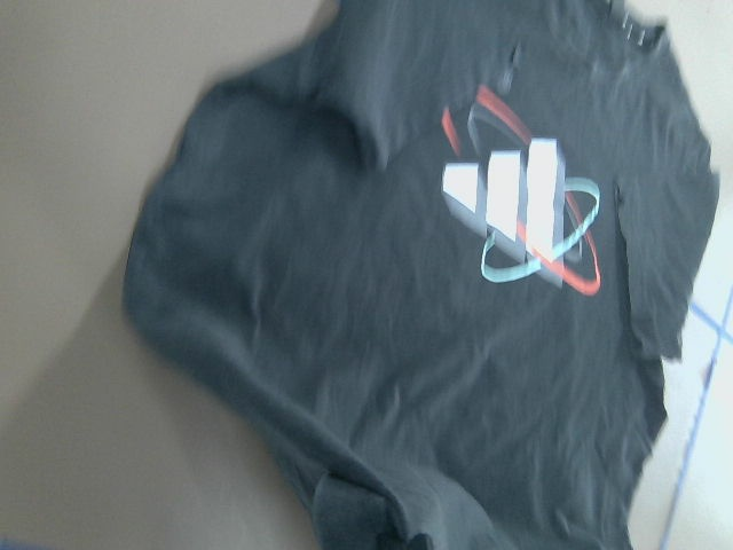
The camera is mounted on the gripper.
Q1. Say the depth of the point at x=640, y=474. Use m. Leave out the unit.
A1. 0.586

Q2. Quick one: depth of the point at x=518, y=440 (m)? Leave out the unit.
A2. 0.475

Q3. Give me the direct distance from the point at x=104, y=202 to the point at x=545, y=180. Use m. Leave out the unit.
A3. 0.372

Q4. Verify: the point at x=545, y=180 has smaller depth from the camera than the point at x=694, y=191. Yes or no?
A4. yes

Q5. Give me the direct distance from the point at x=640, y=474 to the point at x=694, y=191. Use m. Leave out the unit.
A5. 0.329

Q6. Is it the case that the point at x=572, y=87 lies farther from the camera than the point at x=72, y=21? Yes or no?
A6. yes

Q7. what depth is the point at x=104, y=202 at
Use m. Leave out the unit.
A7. 0.311

